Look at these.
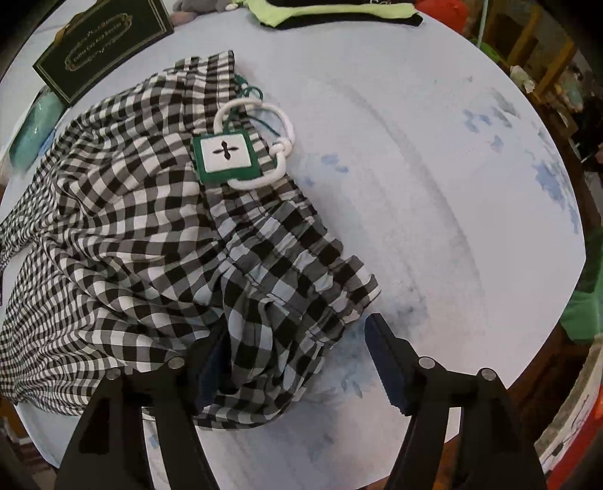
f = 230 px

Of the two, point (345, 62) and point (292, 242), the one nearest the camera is point (292, 242).
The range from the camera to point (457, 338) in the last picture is 12.6 cm.
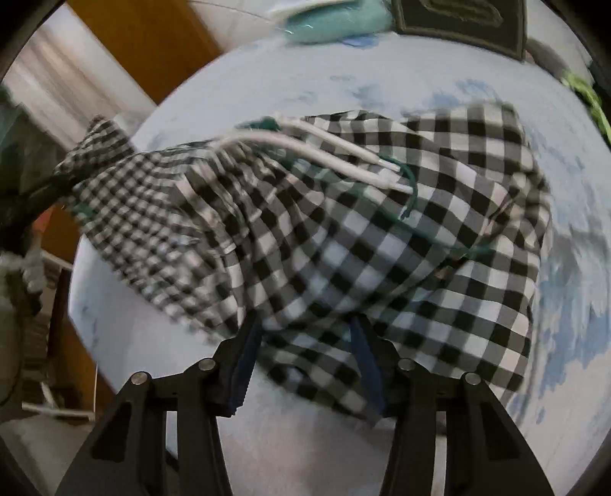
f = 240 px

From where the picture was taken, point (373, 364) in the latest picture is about 8.2 cm away.
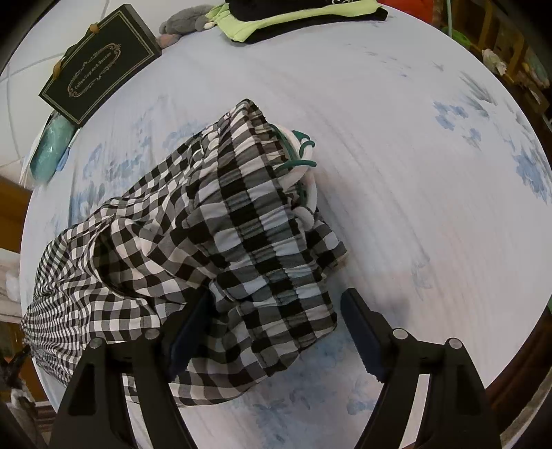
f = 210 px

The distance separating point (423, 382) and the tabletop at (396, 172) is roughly 15.0 cm.
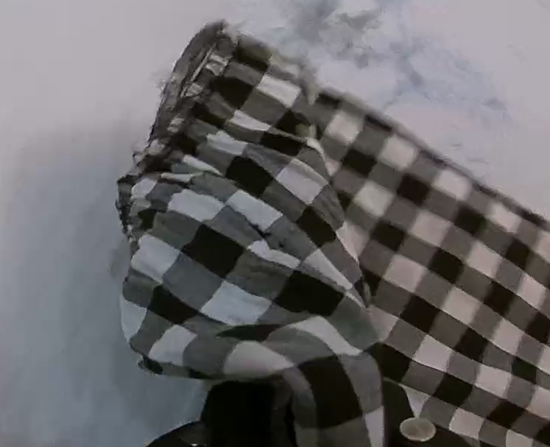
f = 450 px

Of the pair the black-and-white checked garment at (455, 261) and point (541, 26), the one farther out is point (541, 26).
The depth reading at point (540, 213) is 19.4 cm.
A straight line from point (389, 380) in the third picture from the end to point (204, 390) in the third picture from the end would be 6.4 cm long.
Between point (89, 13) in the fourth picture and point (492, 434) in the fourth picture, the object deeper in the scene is point (89, 13) in the fourth picture.
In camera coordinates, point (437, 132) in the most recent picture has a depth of 20.6 cm.
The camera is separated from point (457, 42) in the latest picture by 24.6 cm.
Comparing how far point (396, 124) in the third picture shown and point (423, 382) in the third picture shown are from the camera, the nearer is point (423, 382) in the third picture shown.
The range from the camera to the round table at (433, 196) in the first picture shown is 14.4 cm.
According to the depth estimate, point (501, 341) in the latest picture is 15.6 cm from the camera.
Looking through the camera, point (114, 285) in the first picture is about 10.1 cm away.
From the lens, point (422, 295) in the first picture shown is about 13.3 cm away.
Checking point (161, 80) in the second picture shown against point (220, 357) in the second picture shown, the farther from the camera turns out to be point (161, 80) in the second picture shown.
